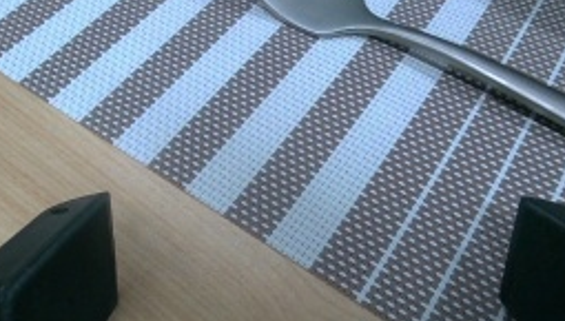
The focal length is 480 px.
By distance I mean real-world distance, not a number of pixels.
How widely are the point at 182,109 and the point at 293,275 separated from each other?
0.167 ft

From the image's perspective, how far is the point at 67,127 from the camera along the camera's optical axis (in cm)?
11.7

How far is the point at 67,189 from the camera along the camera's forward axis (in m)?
0.108

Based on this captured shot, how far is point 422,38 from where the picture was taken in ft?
0.431

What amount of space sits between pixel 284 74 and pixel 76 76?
55mm

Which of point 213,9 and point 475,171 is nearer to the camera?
point 475,171

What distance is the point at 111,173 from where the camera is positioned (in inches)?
4.35

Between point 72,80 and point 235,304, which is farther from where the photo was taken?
point 72,80

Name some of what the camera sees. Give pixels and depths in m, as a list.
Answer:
- fork [455, 54]: 0.128 m
- striped placemat [411, 156]: 0.116 m

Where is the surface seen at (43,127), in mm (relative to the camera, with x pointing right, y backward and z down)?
(-59, -117, -8)

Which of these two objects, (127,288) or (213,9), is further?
(213,9)

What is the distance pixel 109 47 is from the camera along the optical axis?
0.433ft

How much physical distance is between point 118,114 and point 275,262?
55 millimetres

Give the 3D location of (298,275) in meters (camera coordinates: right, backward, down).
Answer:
(0.003, -0.099, 0.024)

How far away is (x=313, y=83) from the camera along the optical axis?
0.128 metres

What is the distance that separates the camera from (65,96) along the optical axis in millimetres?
122

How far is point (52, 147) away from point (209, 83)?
0.138 feet

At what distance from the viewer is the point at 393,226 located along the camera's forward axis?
4.17 inches
